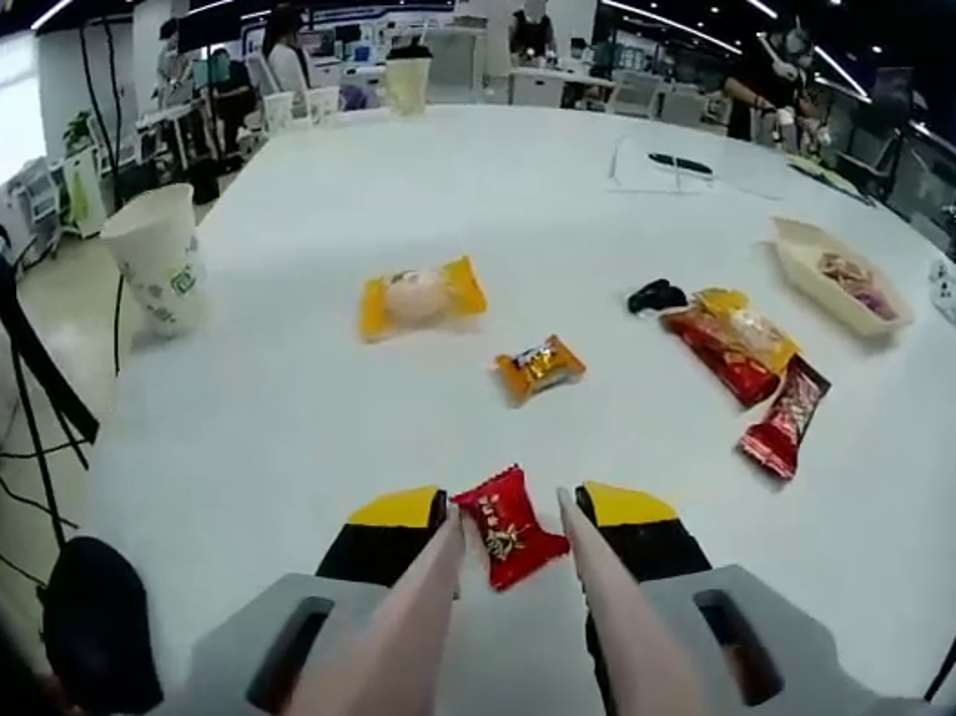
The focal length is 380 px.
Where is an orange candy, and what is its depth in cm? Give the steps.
Pixel: (539, 367)
Opposite edges: (530, 348), (548, 388)
Apparent size = √((548 - 530)² + (388 - 348)²) = 44 px
Physical size ≈ 2.2 cm
Distance from the camera = focal length · physical size / apparent size = 380 · 2.2 / 44 = 19.0 cm
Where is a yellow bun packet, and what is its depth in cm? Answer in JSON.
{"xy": [421, 298], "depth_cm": 21.2}
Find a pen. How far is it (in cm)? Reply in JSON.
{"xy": [677, 162], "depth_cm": 56.4}
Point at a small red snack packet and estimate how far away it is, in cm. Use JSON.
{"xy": [508, 530], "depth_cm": 12.2}
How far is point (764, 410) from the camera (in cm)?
18.0
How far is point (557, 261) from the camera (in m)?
0.284
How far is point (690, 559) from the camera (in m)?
0.061
